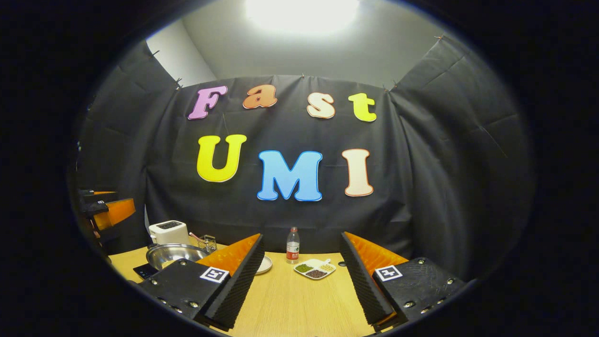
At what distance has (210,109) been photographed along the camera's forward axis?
89.6 cm

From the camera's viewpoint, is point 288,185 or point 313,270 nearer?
point 313,270

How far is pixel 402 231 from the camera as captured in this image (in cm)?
66.0

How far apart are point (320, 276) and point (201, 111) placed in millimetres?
1365

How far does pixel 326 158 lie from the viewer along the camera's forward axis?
82.9 cm

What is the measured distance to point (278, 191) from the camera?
803 millimetres

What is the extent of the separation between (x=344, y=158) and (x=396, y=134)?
16.04 inches

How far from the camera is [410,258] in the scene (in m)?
0.574

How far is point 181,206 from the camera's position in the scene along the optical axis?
742 mm

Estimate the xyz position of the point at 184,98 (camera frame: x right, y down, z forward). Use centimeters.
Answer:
(-100.1, -70.7, 91.0)

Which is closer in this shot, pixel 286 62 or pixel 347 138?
pixel 347 138

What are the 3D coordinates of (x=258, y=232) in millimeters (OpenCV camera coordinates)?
(-228, 402, 754)

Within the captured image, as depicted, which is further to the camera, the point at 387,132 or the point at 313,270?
the point at 387,132

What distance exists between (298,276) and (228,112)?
1.135 meters

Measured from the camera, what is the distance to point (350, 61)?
161.2cm

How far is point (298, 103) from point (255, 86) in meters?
0.378

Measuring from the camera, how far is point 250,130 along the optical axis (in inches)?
34.10

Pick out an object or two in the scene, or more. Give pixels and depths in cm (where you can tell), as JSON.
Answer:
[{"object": "small wire basket", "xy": [209, 243]}, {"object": "toaster", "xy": [168, 232]}, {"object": "divided dish", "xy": [314, 269], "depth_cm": 53.3}]
